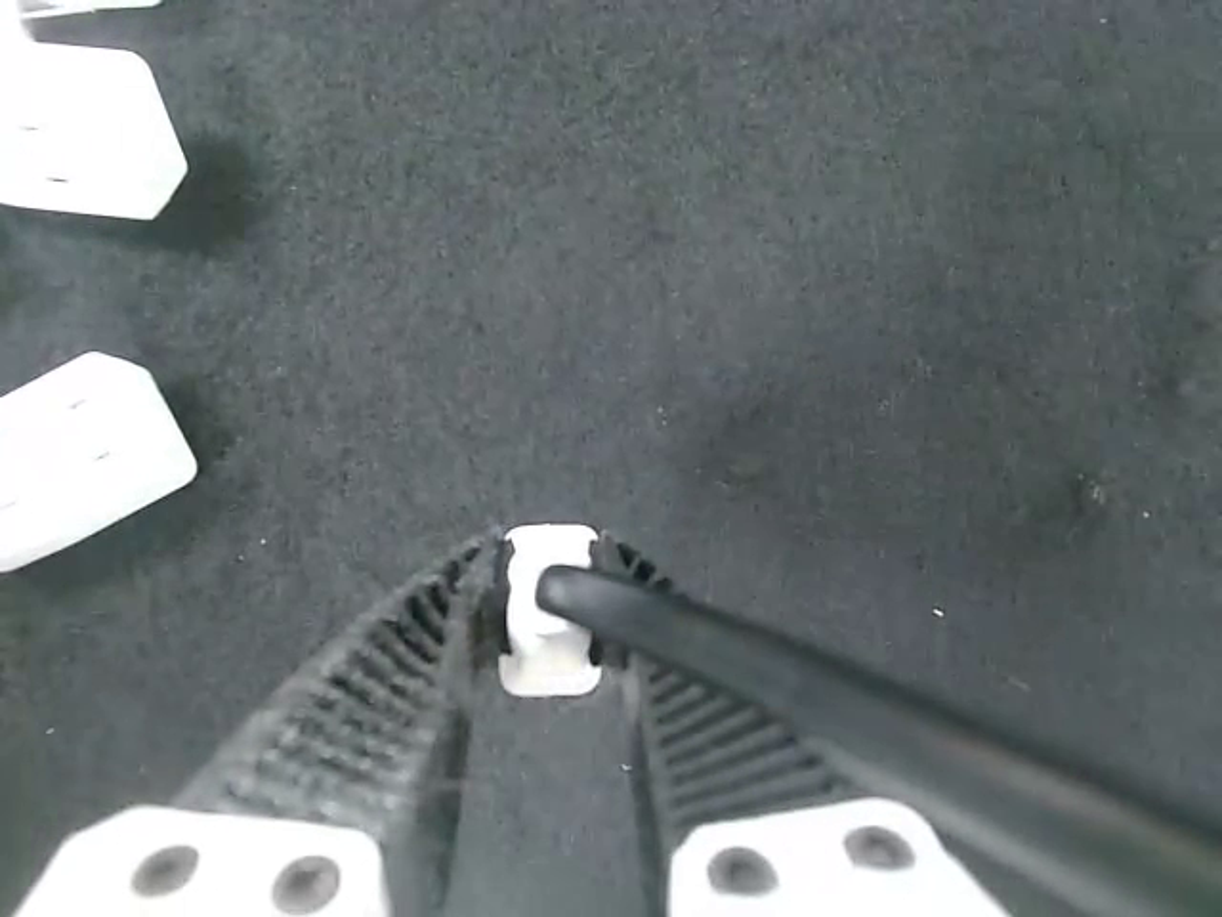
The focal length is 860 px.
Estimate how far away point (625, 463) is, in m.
0.199
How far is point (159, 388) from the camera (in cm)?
19.5
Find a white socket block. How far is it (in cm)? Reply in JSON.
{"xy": [96, 447], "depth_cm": 17.6}
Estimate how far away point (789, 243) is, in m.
0.205
